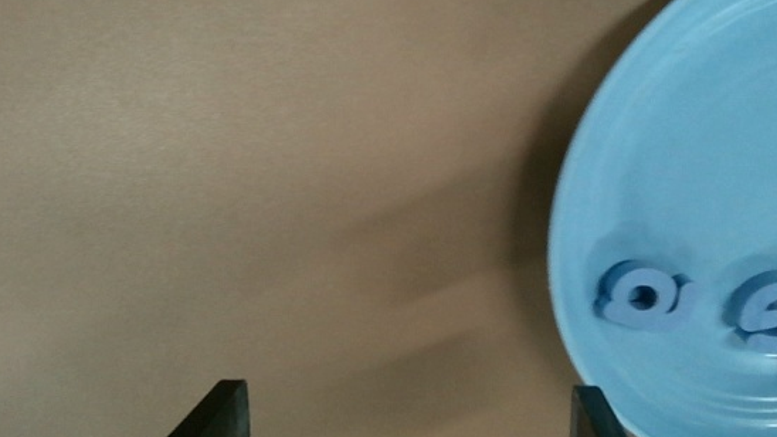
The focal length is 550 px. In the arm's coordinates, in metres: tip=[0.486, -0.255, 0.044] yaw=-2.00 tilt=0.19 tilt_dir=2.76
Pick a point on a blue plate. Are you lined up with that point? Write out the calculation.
Blue plate: pixel (732, 153)
Spot straight below the gripper: (417, 326)
Error right in the picture ≈ 0.112 m
Error up in the picture ≈ 0.068 m
Picture right, in the arm's axes = (cos(yaw), sin(yaw)) = (cos(-2.00), sin(-2.00)) = (-0.416, -0.909)
Picture up, in the arm's axes = (-sin(yaw), cos(yaw)) = (0.909, -0.416)
Move = error right × picture right + error up × picture up = 0.112 × (-0.416, -0.909) + 0.068 × (0.909, -0.416) = (0.015, -0.130) m
Goal = tip + move = (0.486, -0.255) + (0.015, -0.130) = (0.501, -0.385) m
Length of the move = √(0.015² + (-0.130)²) = 0.131 m
Lined up (within 0.02 m)? 0.131 ≥ 0.02, so no
